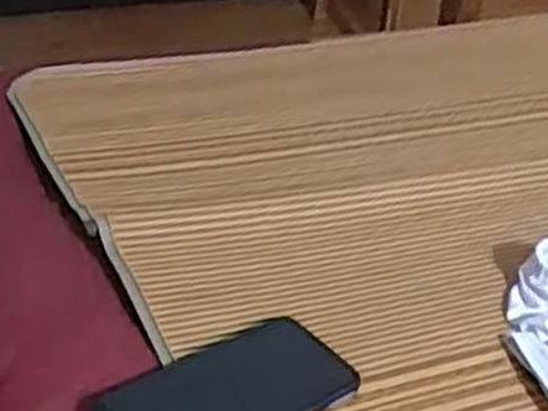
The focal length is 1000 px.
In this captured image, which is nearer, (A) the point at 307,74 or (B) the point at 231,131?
(B) the point at 231,131

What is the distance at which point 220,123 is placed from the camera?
0.920 m

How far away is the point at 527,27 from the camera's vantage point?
1.181 meters

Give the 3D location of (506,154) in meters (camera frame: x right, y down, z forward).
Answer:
(0.217, -0.048, 0.945)

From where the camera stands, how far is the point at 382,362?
677mm

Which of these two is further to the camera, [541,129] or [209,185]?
[541,129]

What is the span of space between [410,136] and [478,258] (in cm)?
19.9

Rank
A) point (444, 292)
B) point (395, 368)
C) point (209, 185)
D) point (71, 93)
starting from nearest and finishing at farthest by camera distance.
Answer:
point (395, 368)
point (444, 292)
point (209, 185)
point (71, 93)

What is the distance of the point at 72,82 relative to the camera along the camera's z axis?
0.958 m

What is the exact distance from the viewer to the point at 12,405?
0.627 meters

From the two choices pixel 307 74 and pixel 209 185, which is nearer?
pixel 209 185

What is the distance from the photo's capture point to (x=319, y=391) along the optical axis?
2.066ft

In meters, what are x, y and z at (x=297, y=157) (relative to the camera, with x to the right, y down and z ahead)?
(0.021, -0.042, 0.892)

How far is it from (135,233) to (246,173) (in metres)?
0.135

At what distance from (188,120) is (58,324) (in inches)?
11.49

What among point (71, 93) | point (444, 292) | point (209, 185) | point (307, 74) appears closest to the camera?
point (444, 292)

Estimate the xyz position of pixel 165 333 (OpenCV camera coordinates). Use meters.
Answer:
(-0.074, 0.087, 0.675)

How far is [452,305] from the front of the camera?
74.2 centimetres

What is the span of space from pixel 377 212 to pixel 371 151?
0.340ft

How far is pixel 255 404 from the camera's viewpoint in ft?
1.990

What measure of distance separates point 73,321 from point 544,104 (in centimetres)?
57.0

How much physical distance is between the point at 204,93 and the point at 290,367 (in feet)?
1.287

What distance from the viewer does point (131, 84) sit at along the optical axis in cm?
95.6
